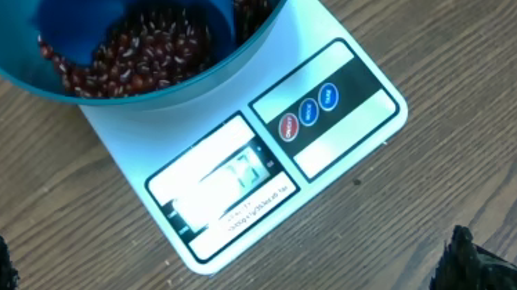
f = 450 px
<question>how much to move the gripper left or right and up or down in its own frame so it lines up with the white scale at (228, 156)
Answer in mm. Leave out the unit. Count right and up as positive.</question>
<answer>-2, -66</answer>
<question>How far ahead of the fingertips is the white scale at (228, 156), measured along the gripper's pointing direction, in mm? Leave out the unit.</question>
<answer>143</answer>
